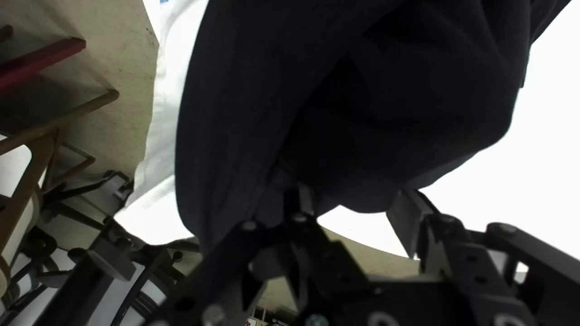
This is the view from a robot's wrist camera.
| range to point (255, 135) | 16 cm |
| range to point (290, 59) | 14 cm |
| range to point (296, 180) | 16 cm |
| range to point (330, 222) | 57 cm |
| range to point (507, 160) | 42 cm |
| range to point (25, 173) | 112 cm |
